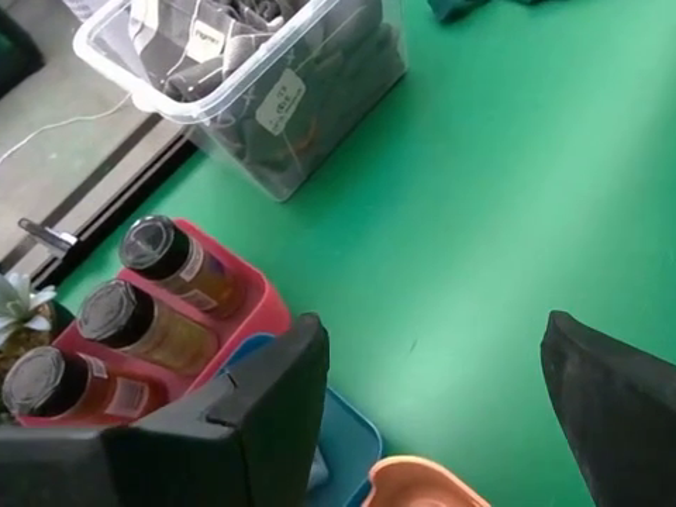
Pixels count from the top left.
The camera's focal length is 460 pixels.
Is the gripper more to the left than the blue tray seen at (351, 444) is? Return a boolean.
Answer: false
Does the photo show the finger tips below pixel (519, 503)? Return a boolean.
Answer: false
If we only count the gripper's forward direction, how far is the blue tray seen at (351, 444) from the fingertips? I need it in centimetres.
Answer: 17.4 centimetres
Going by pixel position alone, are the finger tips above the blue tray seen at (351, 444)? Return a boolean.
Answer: true
